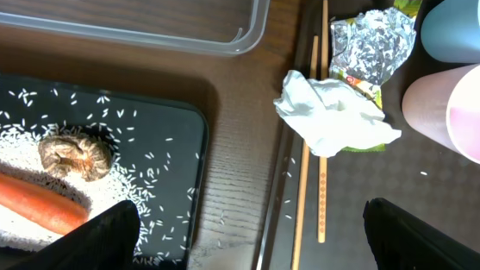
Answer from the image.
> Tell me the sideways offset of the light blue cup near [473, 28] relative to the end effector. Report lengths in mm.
right: 158 mm
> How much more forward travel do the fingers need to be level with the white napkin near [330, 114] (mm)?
roughly 149 mm
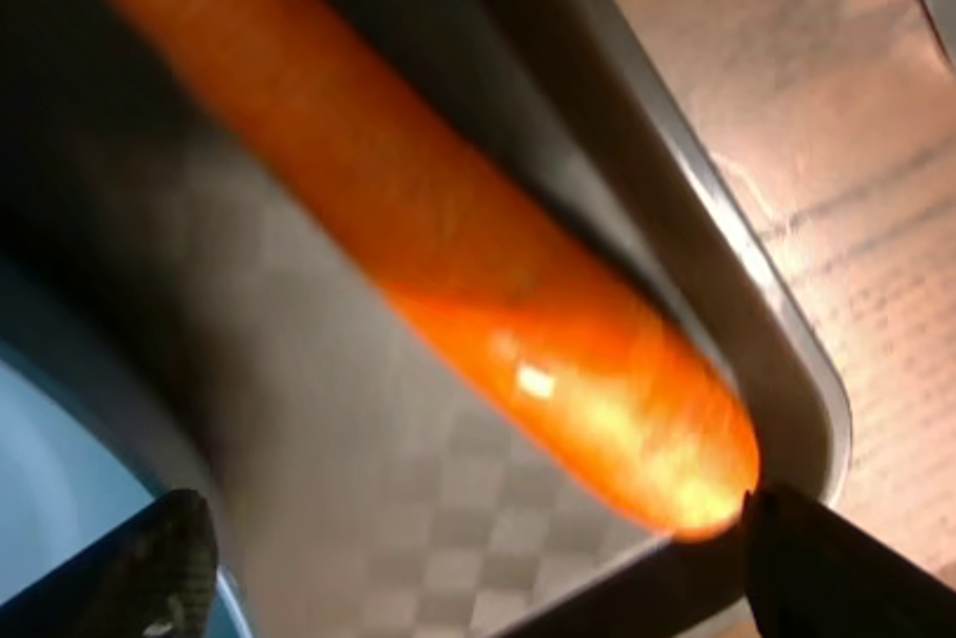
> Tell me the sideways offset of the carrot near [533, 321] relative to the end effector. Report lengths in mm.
right: 8 mm
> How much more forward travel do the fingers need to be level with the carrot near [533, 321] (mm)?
roughly 21 mm
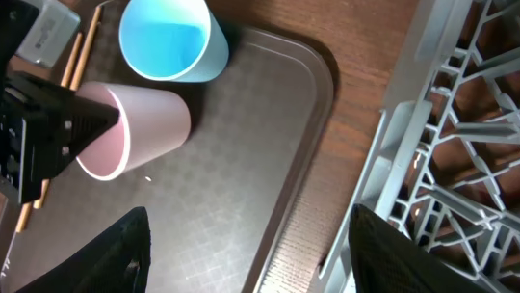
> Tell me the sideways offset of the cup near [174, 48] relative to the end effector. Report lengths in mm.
left: 75 mm
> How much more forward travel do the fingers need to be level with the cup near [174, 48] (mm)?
roughly 225 mm
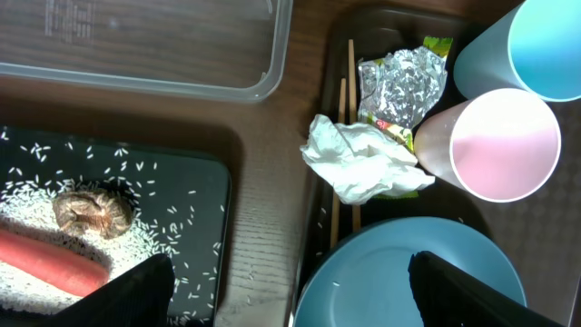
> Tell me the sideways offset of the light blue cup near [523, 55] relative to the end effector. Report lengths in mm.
right: 198 mm
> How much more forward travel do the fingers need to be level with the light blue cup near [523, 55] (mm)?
roughly 196 mm
